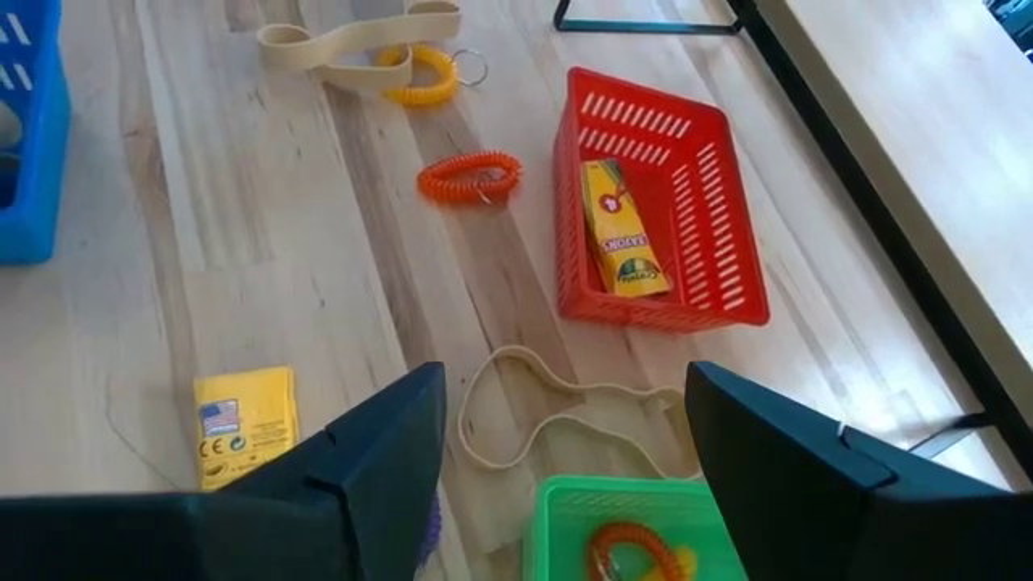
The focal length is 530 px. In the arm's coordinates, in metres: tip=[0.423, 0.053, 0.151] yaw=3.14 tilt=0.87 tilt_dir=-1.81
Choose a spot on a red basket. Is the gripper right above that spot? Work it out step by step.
Red basket: pixel (630, 123)
Where the gripper would land: (456, 479)
Offset right in the picture ≈ 0.095 m
Offset up in the picture ≈ 0.221 m
Picture right, in the arm's axes = (cos(yaw), sin(yaw)) = (cos(3.14), sin(3.14)) = (-1.000, 0.002)
Picture up, in the arm's axes = (-sin(yaw), cos(yaw)) = (-0.002, -1.000)
Move = offset right × picture right + offset up × picture up = 0.095 × (-1.000, 0.002) + 0.221 × (-0.002, -1.000) = (-0.095, -0.221) m
Goal = tip + move = (0.423, 0.053) + (-0.095, -0.221) = (0.328, -0.168) m
Length of the move = √((-0.095)² + (-0.221)²) = 0.241 m
Lined up (within 0.02 m)? 0.241 ≥ 0.02, so no
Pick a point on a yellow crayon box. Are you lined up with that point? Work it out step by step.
Yellow crayon box: pixel (630, 267)
Where the gripper would land: (456, 479)
Offset right in the picture ≈ 0.093 m
Offset up in the picture ≈ 0.121 m
Picture right, in the arm's axes = (cos(yaw), sin(yaw)) = (cos(3.14), sin(3.14)) = (-1.000, 0.002)
Picture up, in the arm's axes = (-sin(yaw), cos(yaw)) = (-0.002, -1.000)
Move = offset right × picture right + offset up × picture up = 0.093 × (-1.000, 0.002) + 0.121 × (-0.002, -1.000) = (-0.093, -0.121) m
Goal = tip + move = (0.423, 0.053) + (-0.093, -0.121) = (0.330, -0.068) m
Length of the move = √((-0.093)² + (-0.121)²) = 0.153 m
Lined up (within 0.02 m)? 0.153 ≥ 0.02, so no
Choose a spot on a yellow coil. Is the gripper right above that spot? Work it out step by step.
Yellow coil: pixel (414, 96)
Where the gripper would land: (456, 479)
Offset right in the picture ≈ -0.044 m
Offset up in the picture ≈ 0.225 m
Picture right, in the arm's axes = (cos(yaw), sin(yaw)) = (cos(3.14), sin(3.14)) = (-1.000, 0.002)
Picture up, in the arm's axes = (-sin(yaw), cos(yaw)) = (-0.002, -1.000)
Move = offset right × picture right + offset up × picture up = -0.044 × (-1.000, 0.002) + 0.225 × (-0.002, -1.000) = (0.044, -0.225) m
Goal = tip + move = (0.423, 0.053) + (0.044, -0.225) = (0.467, -0.172) m
Length of the move = √(0.044² + (-0.225)²) = 0.229 m
Lined up (within 0.02 m)? 0.229 ≥ 0.02, so no
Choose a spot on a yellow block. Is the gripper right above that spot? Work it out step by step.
Yellow block: pixel (246, 401)
Where the gripper would land: (456, 479)
Offset right in the picture ≈ -0.094 m
Offset up in the picture ≈ 0.025 m
Picture right, in the arm's axes = (cos(yaw), sin(yaw)) = (cos(3.14), sin(3.14)) = (-1.000, 0.002)
Picture up, in the arm's axes = (-sin(yaw), cos(yaw)) = (-0.002, -1.000)
Move = offset right × picture right + offset up × picture up = -0.094 × (-1.000, 0.002) + 0.025 × (-0.002, -1.000) = (0.094, -0.025) m
Goal = tip + move = (0.423, 0.053) + (0.094, -0.025) = (0.517, 0.028) m
Length of the move = √(0.094² + (-0.025)²) = 0.097 m
Lined up (within 0.02 m)? 0.097 ≥ 0.02, so no
